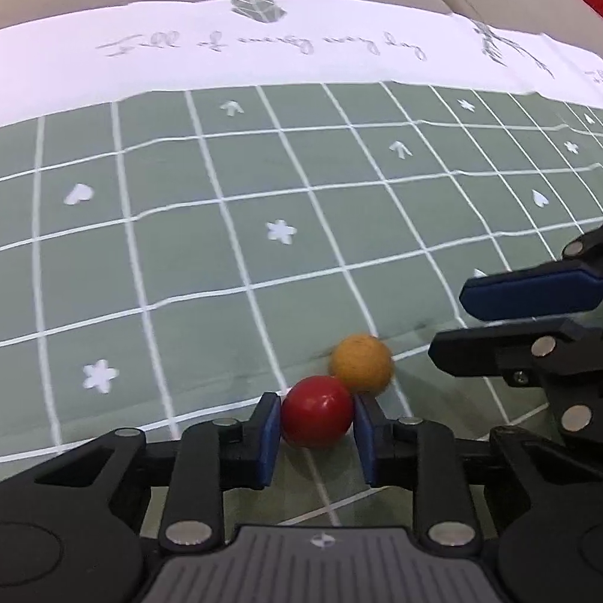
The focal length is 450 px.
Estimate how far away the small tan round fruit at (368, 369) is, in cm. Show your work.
Physical span ≈ 2.5 cm
Endpoints: (340, 342), (386, 386)
Span in pixels = √((386 - 340)² + (386 - 342)²) = 64 px
Depth = focal length · physical span / span in pixels = 450 · 2.5 / 64 = 17.6 cm
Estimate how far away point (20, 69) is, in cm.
23.5
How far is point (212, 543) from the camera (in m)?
0.06
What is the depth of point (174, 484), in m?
0.07
